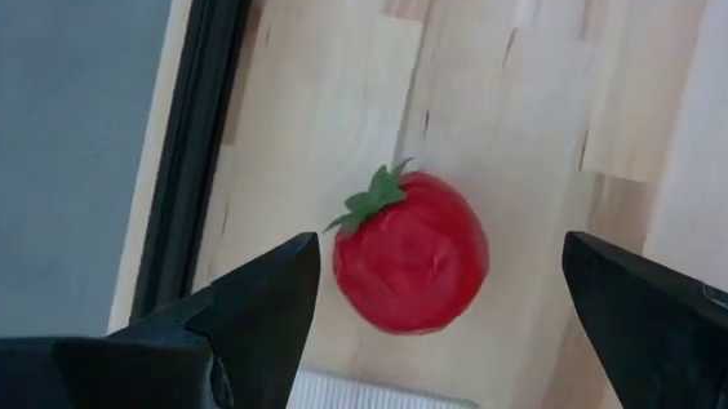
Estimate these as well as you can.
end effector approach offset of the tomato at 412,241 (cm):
4
